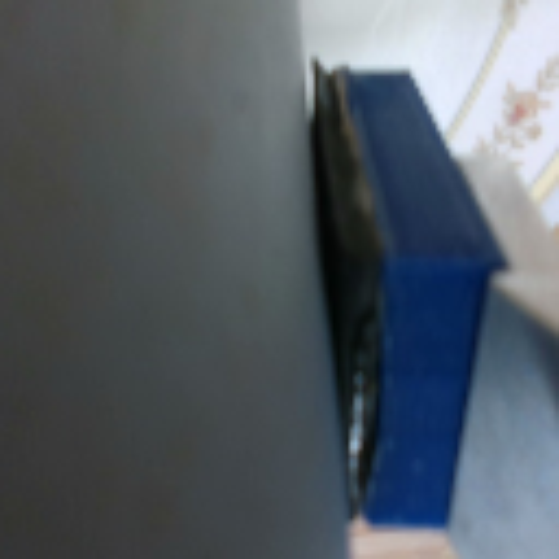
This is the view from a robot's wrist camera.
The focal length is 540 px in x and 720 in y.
- estimated depth of pixel (491, 106): 39.8 centimeters
- pixel (508, 67) depth from viewpoint: 38.4 centimeters
- pixel (530, 80) distance from lens: 38.8 centimeters
- camera depth of pixel (504, 102): 39.7 centimeters
- Euclidean pixel (452, 80)–pixel (504, 102): 4.1 centimeters
